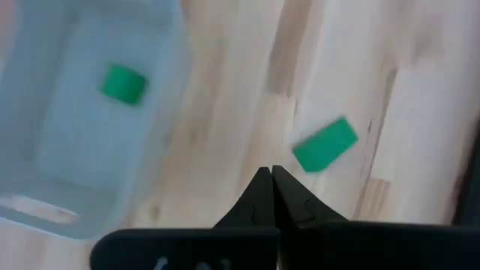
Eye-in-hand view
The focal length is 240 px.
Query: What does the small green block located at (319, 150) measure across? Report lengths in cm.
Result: about 3.1 cm
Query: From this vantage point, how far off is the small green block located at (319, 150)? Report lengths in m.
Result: about 0.236 m
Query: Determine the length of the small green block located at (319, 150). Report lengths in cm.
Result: about 6.1 cm
